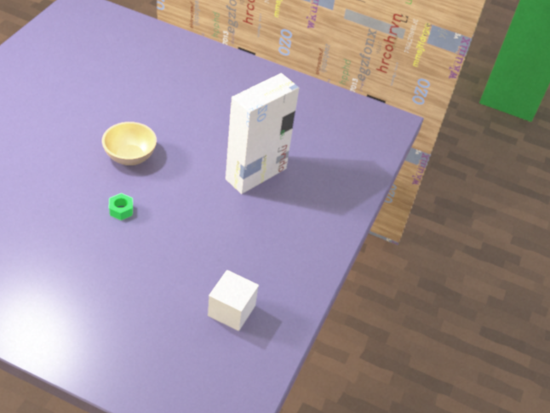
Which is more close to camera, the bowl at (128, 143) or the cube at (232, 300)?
The cube is closer to the camera.
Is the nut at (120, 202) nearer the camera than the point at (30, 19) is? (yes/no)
yes
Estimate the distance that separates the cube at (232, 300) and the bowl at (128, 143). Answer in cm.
They're about 35.7 cm apart.
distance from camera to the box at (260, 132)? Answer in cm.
Somewhere near 106.9 cm.
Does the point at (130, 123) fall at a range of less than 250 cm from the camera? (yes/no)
yes
